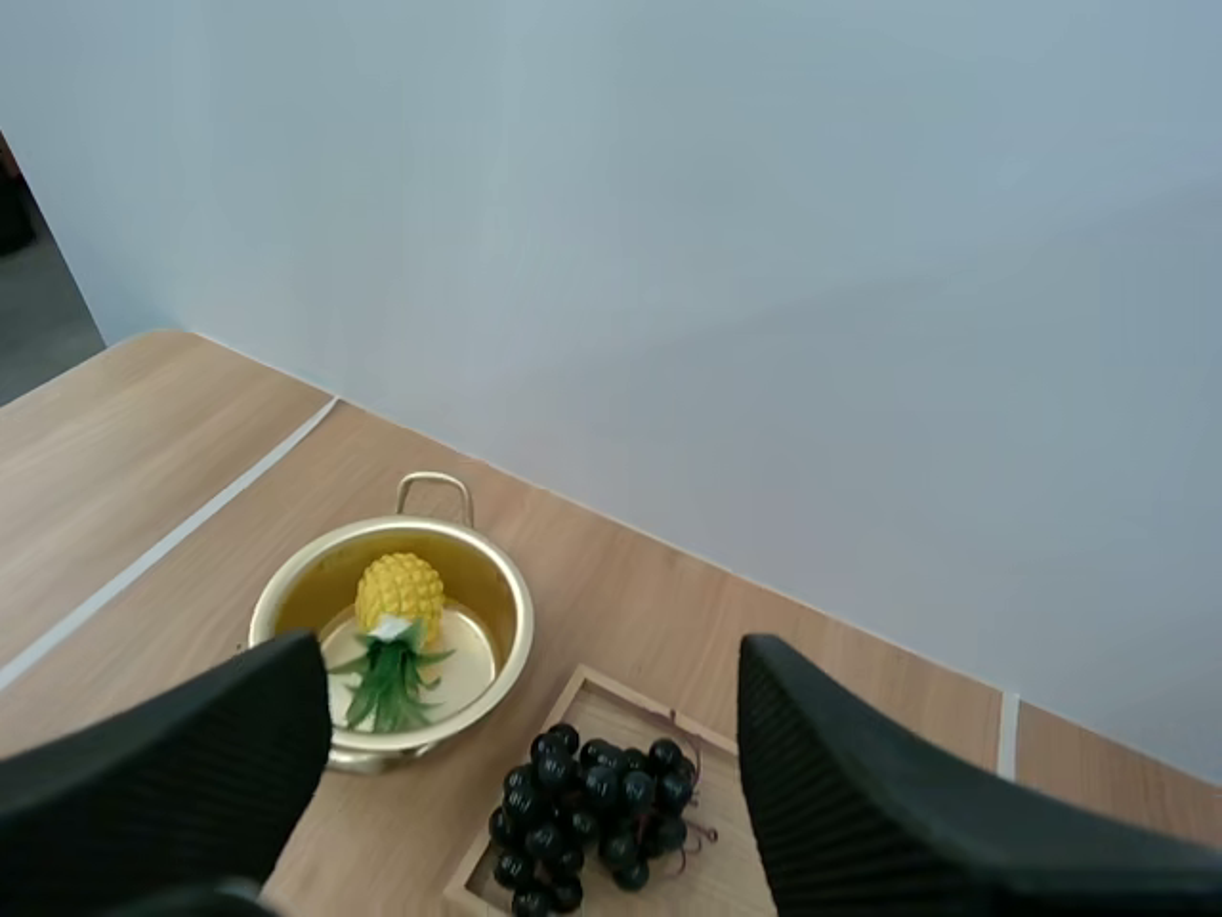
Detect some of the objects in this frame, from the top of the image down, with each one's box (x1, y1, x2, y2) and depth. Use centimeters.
gold metal pot: [248, 472, 535, 772], 52.2 cm
yellow toy pineapple: [330, 554, 451, 732], 47.4 cm
wooden tray: [445, 665, 775, 917], 42.9 cm

